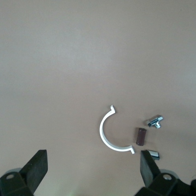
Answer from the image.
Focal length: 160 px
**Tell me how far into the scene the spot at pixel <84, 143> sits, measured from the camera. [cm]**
Roughly 64.3 centimeters.

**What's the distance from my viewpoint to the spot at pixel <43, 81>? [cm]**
Maybe 64.0 centimeters.

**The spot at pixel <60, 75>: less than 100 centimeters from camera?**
yes

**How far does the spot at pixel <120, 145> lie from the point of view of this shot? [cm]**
Somewhere near 61.8 centimeters.

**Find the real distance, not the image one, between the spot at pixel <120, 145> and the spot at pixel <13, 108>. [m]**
Just about 0.474 meters.

